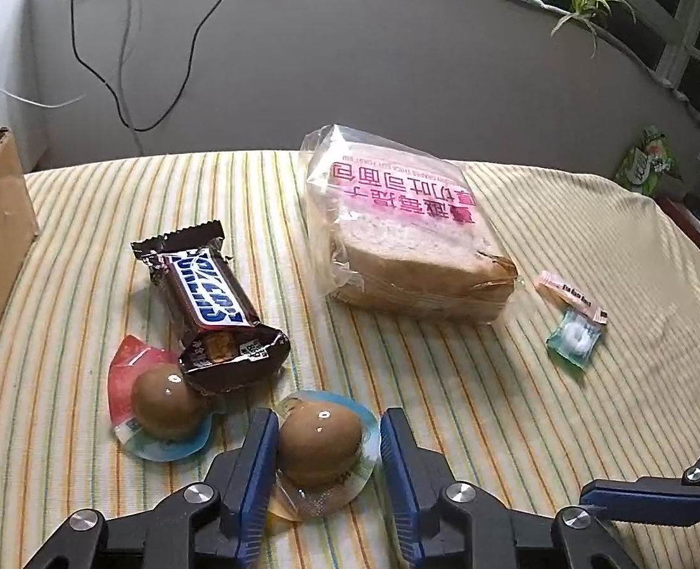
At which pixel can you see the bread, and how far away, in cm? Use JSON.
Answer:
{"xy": [407, 235], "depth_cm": 16.1}

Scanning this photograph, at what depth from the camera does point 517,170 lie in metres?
0.31

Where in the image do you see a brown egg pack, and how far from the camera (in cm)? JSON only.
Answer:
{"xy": [320, 452], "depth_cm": 10.8}

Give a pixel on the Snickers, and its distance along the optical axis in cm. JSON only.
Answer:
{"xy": [211, 305], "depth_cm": 12.9}

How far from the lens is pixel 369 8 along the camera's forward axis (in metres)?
0.46

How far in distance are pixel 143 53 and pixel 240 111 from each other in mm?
176

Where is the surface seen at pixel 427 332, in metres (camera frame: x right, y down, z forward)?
(0.033, 0.021, 0.166)

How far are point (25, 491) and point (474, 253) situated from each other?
0.20m

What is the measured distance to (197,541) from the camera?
0.06 meters

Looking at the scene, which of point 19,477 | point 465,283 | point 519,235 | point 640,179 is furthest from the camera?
point 640,179

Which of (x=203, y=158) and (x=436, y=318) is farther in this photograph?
(x=203, y=158)

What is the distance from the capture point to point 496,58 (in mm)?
542

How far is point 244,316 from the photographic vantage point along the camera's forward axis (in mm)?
131

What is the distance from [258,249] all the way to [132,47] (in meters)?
0.46

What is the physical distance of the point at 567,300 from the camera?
195 millimetres

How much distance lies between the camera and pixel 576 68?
566 millimetres

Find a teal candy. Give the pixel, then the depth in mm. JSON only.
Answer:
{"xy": [575, 339], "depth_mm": 176}

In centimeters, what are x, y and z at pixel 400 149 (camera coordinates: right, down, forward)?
(2.9, -7.7, 21.2)

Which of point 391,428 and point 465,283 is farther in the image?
point 465,283

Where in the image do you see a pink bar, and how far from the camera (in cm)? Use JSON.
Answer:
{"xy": [572, 295], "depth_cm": 19.7}

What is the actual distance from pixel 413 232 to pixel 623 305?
0.17 m

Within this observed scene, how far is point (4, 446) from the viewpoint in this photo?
89 mm

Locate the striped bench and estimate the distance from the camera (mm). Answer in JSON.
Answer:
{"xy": [464, 406], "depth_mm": 143}
